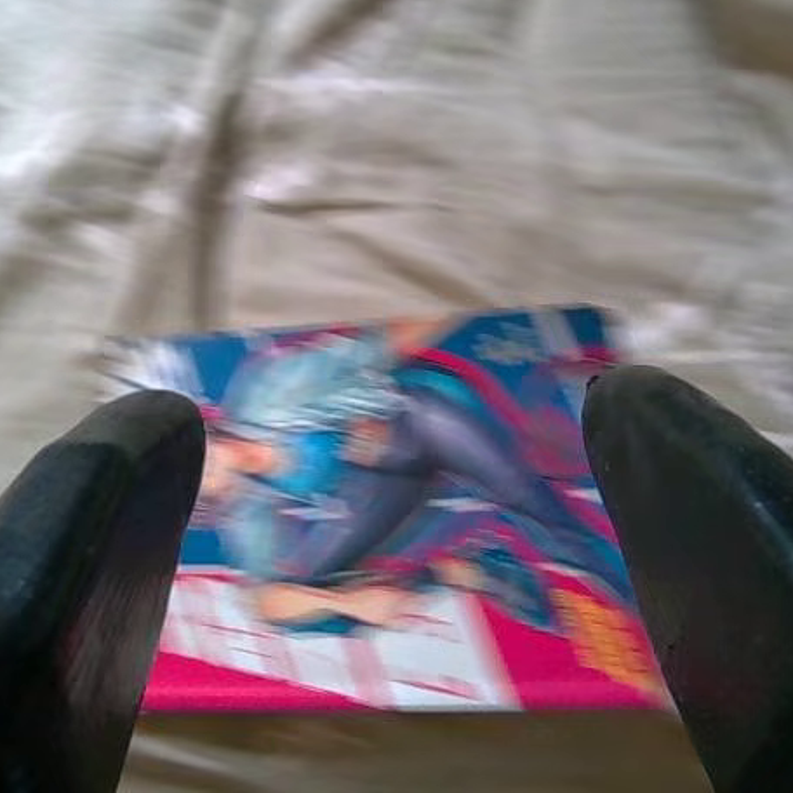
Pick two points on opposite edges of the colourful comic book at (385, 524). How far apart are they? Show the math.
Physical size ≈ 14.6 cm
Edges: (371, 324), (398, 708)
Apparent size = √((398 − 371)² + (708 − 324)²) = 385 px
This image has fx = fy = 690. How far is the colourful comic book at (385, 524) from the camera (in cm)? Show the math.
Distance from the camera = focal length × physical size / apparent size = 690 × 14.6 / 385 = 26.2 cm
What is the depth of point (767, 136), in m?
0.273
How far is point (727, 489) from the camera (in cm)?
6.8
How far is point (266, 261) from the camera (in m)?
0.311
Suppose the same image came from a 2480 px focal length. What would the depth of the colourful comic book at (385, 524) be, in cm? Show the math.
Distance from the camera = focal length × physical size / apparent size = 2480 × 14.6 / 385 = 94.0 cm
